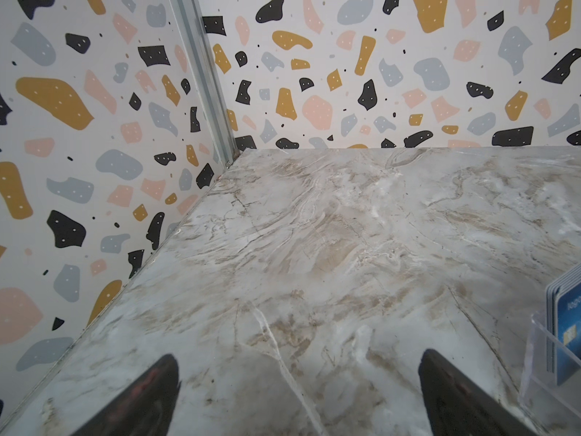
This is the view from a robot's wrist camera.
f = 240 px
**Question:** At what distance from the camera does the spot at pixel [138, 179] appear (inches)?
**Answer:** 14.2 in.

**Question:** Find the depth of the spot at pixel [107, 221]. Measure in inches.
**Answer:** 12.6 in.

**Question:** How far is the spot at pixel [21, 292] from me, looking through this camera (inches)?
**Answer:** 9.6 in.

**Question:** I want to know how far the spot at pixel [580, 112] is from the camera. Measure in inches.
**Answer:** 14.5 in.

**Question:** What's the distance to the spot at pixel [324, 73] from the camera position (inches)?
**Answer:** 16.9 in.

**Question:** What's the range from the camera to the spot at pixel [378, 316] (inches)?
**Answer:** 8.1 in.

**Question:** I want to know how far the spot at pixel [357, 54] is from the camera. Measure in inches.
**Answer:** 15.9 in.

